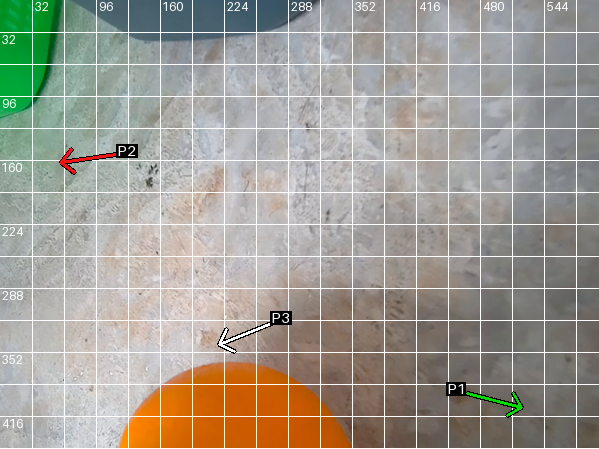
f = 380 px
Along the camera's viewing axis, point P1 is 4.1 inches out.
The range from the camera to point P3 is 6.0 inches.
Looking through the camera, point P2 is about 9.5 inches away.
